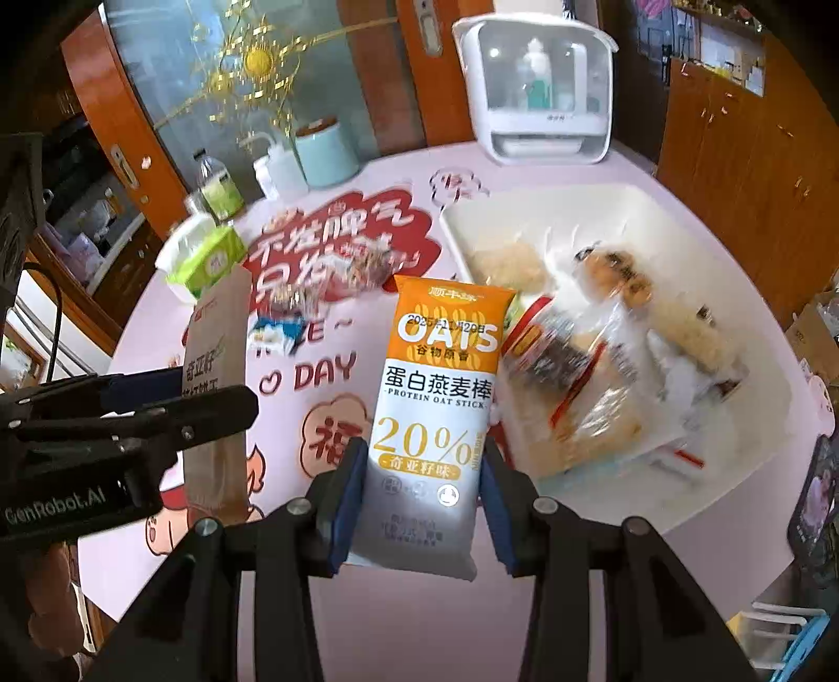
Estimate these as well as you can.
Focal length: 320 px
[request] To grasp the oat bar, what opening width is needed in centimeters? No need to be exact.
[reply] 4 cm
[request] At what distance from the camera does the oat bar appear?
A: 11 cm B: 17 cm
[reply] A
